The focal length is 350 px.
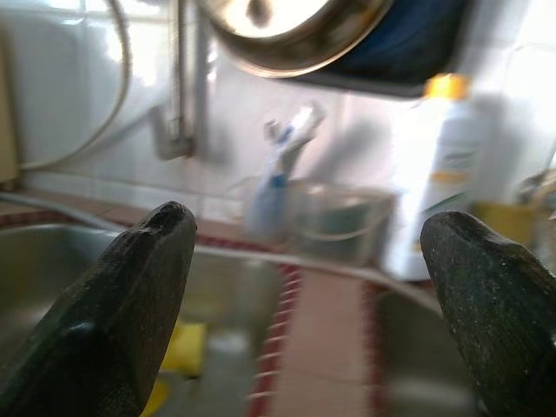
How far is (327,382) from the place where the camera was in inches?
9.81

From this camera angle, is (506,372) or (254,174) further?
(254,174)

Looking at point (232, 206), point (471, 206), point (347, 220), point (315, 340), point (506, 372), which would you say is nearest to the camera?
point (506, 372)

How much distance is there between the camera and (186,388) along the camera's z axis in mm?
407

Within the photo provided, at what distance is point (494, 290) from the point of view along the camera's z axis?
70mm

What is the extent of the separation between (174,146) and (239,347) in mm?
278

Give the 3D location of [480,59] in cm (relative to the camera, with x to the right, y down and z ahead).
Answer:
(24.7, -17.3, 42.2)

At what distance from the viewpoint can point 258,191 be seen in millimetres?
450

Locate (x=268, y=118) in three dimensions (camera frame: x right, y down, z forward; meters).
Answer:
(-0.011, -0.117, 0.487)

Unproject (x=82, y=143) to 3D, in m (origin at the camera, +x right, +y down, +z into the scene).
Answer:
(-0.305, -0.093, 0.548)

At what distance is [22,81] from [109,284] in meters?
0.638

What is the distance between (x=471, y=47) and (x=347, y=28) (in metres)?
0.165

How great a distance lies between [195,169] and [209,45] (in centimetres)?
17.5

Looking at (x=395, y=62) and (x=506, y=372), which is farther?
(x=395, y=62)

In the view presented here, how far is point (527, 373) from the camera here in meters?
0.061

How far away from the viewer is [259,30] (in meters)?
0.392

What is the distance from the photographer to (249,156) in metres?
0.506

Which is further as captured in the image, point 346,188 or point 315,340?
point 346,188

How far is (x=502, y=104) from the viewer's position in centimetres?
42.9

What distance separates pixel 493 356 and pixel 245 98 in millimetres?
460

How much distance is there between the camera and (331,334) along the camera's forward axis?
0.303 metres

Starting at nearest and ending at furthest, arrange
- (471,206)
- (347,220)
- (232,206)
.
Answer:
1. (347,220)
2. (471,206)
3. (232,206)

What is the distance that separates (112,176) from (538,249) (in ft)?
1.994
